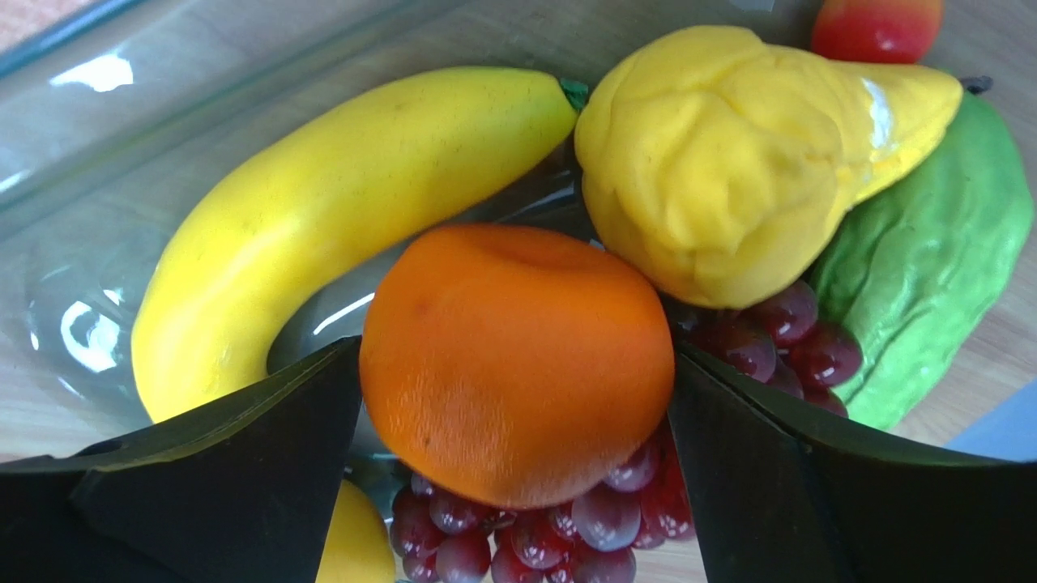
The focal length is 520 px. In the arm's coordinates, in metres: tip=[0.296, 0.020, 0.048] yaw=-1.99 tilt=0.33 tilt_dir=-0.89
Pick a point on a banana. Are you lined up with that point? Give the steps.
Banana: pixel (329, 206)
Where the gripper would land: (509, 349)
Offset right in the image ≈ -0.039 m
Offset up in the image ≈ 0.051 m
Image right, in the arm's axes = (cos(yaw), sin(yaw)) = (cos(-1.99), sin(-1.99)) = (-0.407, -0.913)
Image up, in the arm's axes = (-sin(yaw), cos(yaw)) = (0.913, -0.407)
Move = offset right · image right + offset up · image up = -0.039 · (-0.407, -0.913) + 0.051 · (0.913, -0.407) = (0.062, 0.015) m
Goal = tip + move = (0.296, 0.020) + (0.062, 0.015) = (0.358, 0.035) m
Length of the move = √(0.062² + 0.015²) = 0.064 m
Lined up (within 0.02 m)? 0.064 ≥ 0.02, so no
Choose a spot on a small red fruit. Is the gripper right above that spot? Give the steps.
Small red fruit: pixel (876, 25)
Where the gripper would land: (509, 349)
Offset right in the image ≈ 0.089 m
Offset up in the image ≈ 0.080 m
Image right, in the arm's axes = (cos(yaw), sin(yaw)) = (cos(-1.99), sin(-1.99)) = (-0.407, -0.913)
Image up, in the arm's axes = (-sin(yaw), cos(yaw)) = (0.913, -0.407)
Move = offset right · image right + offset up · image up = 0.089 · (-0.407, -0.913) + 0.080 · (0.913, -0.407) = (0.037, -0.114) m
Goal = tip + move = (0.296, 0.020) + (0.037, -0.114) = (0.333, -0.094) m
Length of the move = √(0.037² + (-0.114)²) = 0.120 m
Lined up (within 0.02 m)? 0.120 ≥ 0.02, so no
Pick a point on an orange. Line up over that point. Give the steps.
Orange: pixel (517, 401)
Where the gripper would land: (509, 349)
Offset right in the image ≈ -0.004 m
Offset up in the image ≈ 0.021 m (measured parallel to the ground, though from here the point appears below the landing spot)
Image right, in the arm's axes = (cos(yaw), sin(yaw)) = (cos(-1.99), sin(-1.99)) = (-0.407, -0.913)
Image up, in the arm's axes = (-sin(yaw), cos(yaw)) = (0.913, -0.407)
Move = offset right · image right + offset up · image up = -0.004 · (-0.407, -0.913) + 0.021 · (0.913, -0.407) = (0.021, -0.005) m
Goal = tip + move = (0.296, 0.020) + (0.021, -0.005) = (0.317, 0.015) m
Length of the move = √(0.021² + (-0.005)²) = 0.022 m
Lined up to begin with (within 0.02 m)? 0.022 ≥ 0.02, so no
